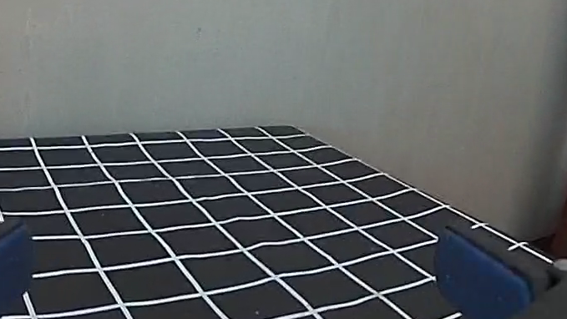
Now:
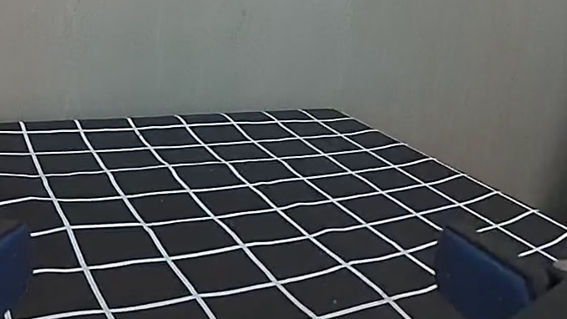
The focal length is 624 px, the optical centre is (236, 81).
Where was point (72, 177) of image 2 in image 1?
[20, 192]
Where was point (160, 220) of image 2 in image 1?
[104, 233]
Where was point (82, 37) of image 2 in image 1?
[37, 58]
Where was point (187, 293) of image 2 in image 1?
[113, 302]
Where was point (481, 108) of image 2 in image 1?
[447, 123]
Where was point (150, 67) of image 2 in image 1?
[105, 86]
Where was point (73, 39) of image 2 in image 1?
[29, 60]
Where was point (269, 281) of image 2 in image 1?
[195, 291]
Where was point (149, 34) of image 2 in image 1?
[103, 55]
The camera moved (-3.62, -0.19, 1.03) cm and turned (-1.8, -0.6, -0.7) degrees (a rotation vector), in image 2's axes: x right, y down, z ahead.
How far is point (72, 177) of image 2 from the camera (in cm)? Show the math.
Match in image 1: (20, 192)
Lens distortion: too large to triangulate
Depth by eye ≈ 39.8 cm
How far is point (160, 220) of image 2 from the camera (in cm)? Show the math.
Match in image 1: (104, 233)
Lens distortion: too large to triangulate
Depth by eye ≈ 35.9 cm
